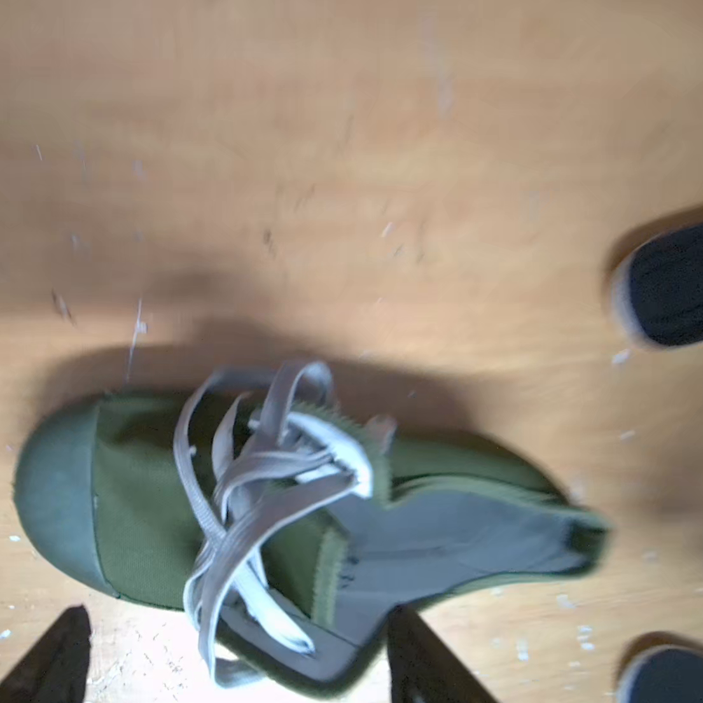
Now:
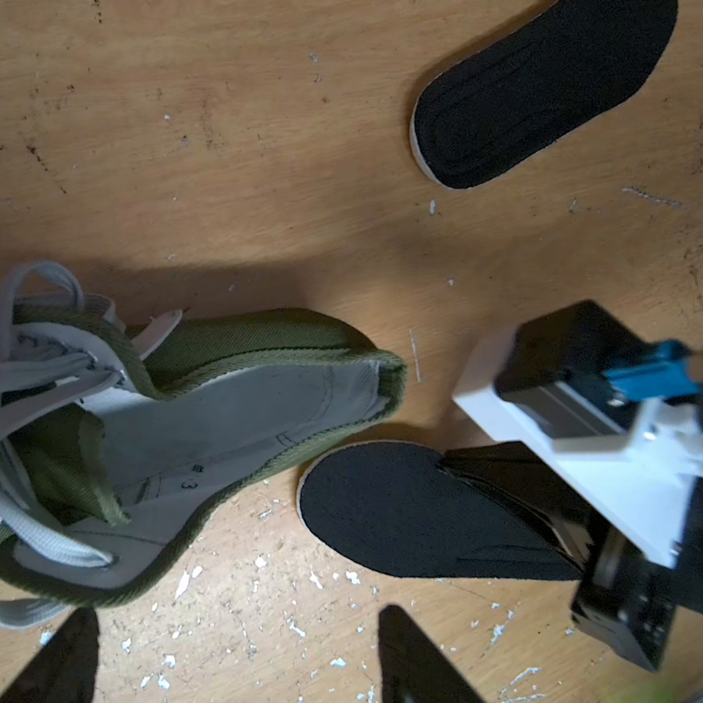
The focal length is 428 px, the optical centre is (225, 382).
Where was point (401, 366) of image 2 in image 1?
[603, 530]
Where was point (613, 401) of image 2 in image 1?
moved
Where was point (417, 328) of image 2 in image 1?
[584, 472]
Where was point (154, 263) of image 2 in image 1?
[348, 356]
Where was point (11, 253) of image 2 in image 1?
[229, 321]
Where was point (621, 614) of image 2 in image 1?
moved
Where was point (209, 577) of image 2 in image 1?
hidden
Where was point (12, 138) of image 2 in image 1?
[253, 224]
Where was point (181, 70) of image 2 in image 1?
[409, 190]
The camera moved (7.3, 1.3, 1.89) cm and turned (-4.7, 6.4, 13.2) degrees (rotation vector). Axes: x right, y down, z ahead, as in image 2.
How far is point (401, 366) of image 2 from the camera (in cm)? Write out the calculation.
In image 1: (603, 530)
Lens distortion: small, but non-square pixels can throw off triangulation
Estimated depth ≈ 18.6 cm
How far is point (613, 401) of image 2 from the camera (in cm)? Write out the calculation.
In image 1: it moved, so can't triangulate
Estimated depth ≈ 13.4 cm
